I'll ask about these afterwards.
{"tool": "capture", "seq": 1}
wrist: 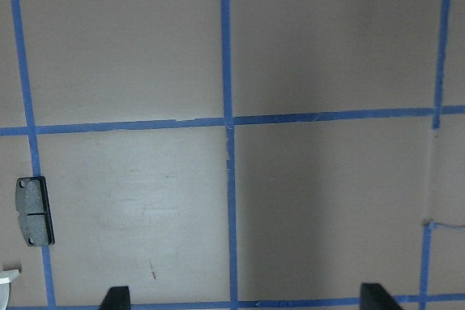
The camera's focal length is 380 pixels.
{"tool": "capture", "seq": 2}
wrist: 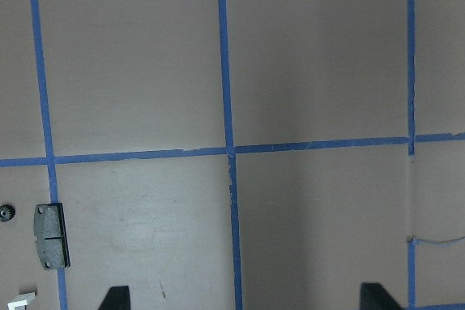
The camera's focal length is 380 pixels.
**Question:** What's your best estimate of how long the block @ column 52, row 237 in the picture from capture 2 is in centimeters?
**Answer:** 9.0

